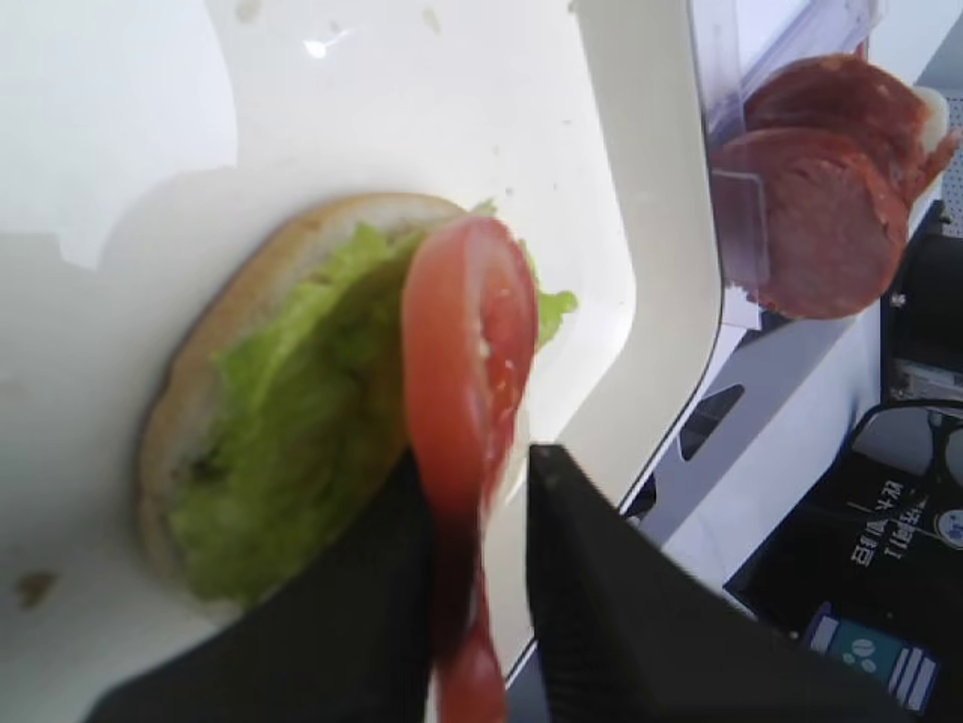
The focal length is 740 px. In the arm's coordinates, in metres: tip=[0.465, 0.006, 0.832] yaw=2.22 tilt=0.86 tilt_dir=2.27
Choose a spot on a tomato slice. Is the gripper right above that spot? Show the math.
Tomato slice: at (467, 363)
Spot straight below the gripper: (322, 421)
Error right in the image ≈ -0.016 m (as if seen from straight overhead; perspective puts the point's pixel right of the landing spot)
Error up in the image ≈ 0.031 m
Image right, in the arm's axes = (cos(yaw), sin(yaw)) = (cos(2.22), sin(2.22)) = (-0.605, 0.797)
Image up, in the arm's axes = (-sin(yaw), cos(yaw)) = (-0.797, -0.605)
Move = error right · image right + error up · image up = -0.016 · (-0.605, 0.797) + 0.031 · (-0.797, -0.605) = (-0.015, -0.032) m
Goal = tip + move = (0.465, 0.006) + (-0.015, -0.032) = (0.450, -0.026) m
Length of the move = √((-0.015)² + (-0.032)²) = 0.035 m
Lined up (within 0.02 m)? 0.035 ≥ 0.02, so no
